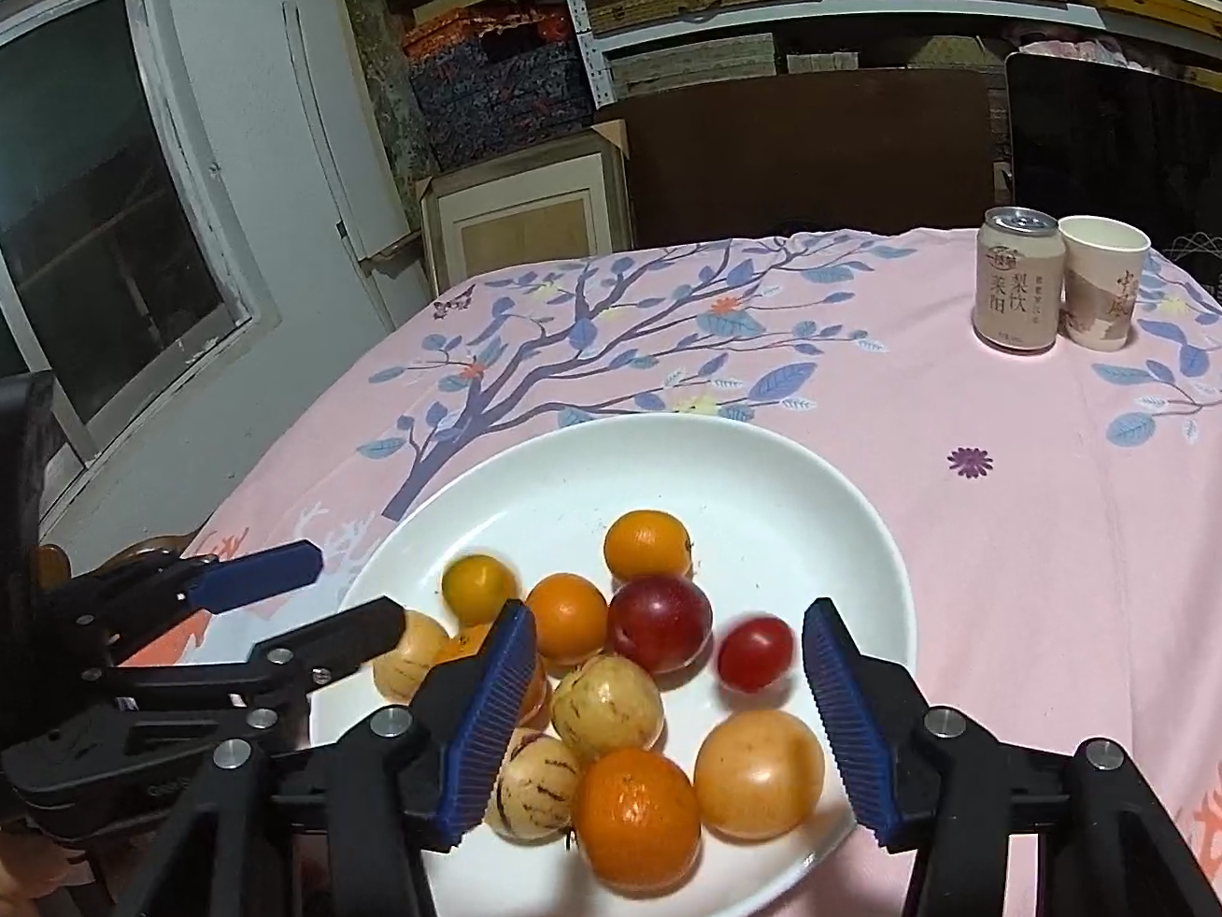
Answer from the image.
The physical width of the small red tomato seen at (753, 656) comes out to 29 millimetres.
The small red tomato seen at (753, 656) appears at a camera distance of 186 millimetres.
